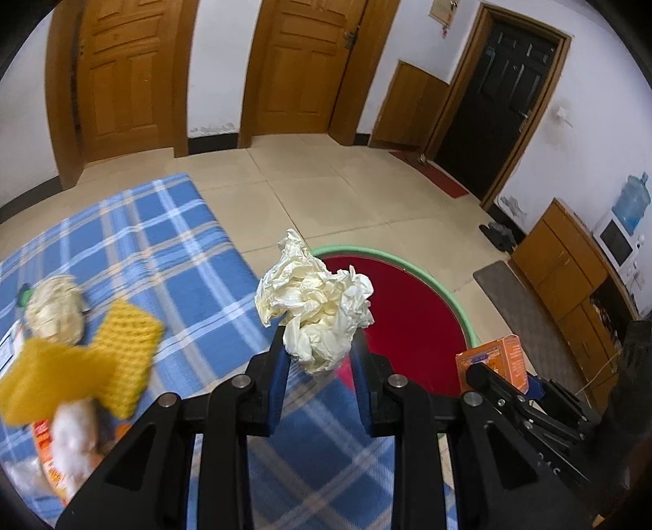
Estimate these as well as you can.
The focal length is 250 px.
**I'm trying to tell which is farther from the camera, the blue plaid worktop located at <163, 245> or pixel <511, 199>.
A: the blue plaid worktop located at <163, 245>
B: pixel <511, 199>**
B

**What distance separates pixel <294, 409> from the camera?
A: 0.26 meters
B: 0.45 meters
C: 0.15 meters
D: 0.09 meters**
C

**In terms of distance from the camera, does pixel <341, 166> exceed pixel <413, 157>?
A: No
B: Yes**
A

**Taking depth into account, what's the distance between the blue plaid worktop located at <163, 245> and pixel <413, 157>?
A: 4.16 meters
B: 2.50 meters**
B

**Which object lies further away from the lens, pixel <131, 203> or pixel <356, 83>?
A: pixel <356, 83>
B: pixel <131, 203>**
A

